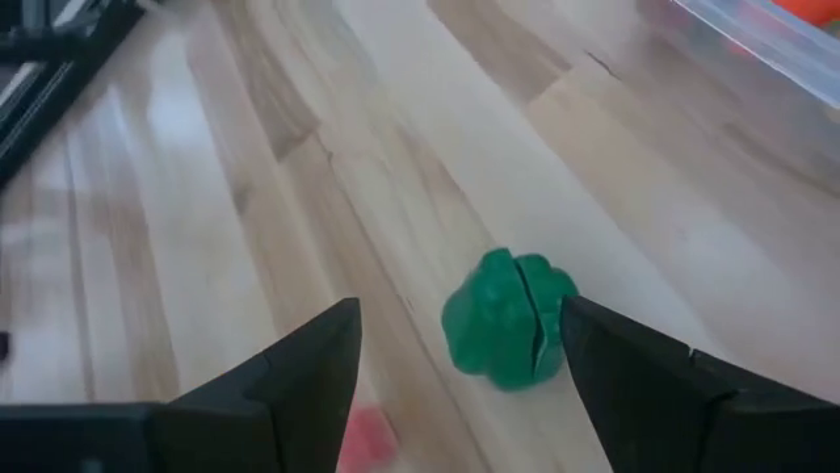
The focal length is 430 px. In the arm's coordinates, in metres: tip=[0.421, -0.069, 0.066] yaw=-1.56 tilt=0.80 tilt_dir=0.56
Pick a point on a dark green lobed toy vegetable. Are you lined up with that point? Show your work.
Dark green lobed toy vegetable: pixel (511, 319)
Where the gripper would land, going straight down: (496, 322)
Offset right in the picture: about 0.005 m
Offset up in the picture: about 0.001 m
Picture right, in the arm's axes = (cos(yaw), sin(yaw)) = (cos(-1.56), sin(-1.56)) = (0.011, -1.000)
Picture up, in the arm's axes = (-sin(yaw), cos(yaw)) = (1.000, 0.011)
Move = offset right * picture right + offset up * picture up = 0.005 * (0.011, -1.000) + 0.001 * (1.000, 0.011) = (0.001, -0.005) m
Target = tip + move = (0.421, -0.069) + (0.001, -0.005) = (0.422, -0.074) m
Distance to move = sqrt(0.001^2 + (-0.005)^2) = 0.005 m
Lined up (within 0.02 m)? 0.005 < 0.02, so yes
